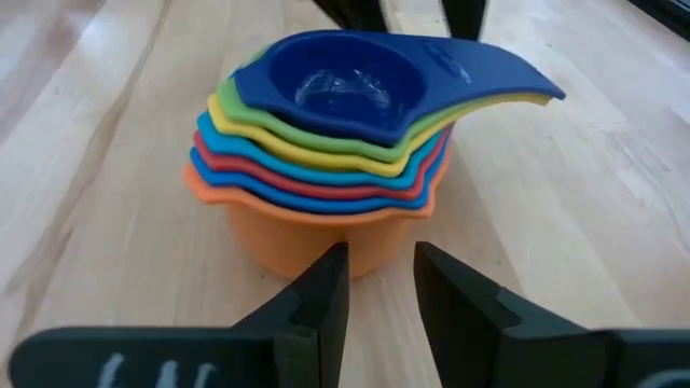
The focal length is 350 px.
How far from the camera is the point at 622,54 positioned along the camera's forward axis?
0.979 ft

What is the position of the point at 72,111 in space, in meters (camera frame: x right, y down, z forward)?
(-0.145, -0.045, 0.183)

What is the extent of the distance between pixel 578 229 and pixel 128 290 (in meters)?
0.20

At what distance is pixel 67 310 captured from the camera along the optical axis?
0.12m

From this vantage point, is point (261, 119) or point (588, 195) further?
point (588, 195)

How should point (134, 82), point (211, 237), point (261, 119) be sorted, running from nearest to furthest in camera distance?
point (261, 119)
point (211, 237)
point (134, 82)

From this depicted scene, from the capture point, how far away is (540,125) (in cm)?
21.8

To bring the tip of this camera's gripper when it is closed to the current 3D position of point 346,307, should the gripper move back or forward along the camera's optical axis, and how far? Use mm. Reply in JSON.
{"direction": "back", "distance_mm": 20}

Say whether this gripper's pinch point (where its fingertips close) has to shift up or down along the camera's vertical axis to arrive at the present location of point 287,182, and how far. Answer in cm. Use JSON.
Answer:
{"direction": "up", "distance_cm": 2.2}

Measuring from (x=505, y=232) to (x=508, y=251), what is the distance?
11mm

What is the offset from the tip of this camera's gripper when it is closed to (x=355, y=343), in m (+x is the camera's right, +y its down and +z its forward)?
(-0.007, 0.033, 0.014)

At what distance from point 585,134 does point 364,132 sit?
0.634 ft

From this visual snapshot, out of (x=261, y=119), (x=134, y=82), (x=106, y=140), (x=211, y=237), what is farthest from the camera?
(x=134, y=82)

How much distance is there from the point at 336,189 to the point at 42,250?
122 millimetres

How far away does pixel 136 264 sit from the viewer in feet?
0.44

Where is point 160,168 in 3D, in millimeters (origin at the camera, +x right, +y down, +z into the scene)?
(-88, -13, 164)

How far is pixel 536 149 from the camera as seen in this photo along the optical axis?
0.20 metres

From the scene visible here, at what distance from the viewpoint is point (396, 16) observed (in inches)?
11.69

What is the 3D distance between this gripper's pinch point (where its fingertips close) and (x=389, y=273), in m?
0.04

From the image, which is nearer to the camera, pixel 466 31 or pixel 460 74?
pixel 460 74

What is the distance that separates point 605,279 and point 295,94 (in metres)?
0.15

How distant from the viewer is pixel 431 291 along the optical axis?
0.288 feet

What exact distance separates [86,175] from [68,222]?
2.6 centimetres

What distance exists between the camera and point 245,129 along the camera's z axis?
95mm

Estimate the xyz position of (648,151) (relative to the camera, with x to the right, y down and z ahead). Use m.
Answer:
(0.187, -0.028, 0.214)

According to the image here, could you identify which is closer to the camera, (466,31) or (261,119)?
(261,119)

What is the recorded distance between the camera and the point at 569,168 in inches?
7.70
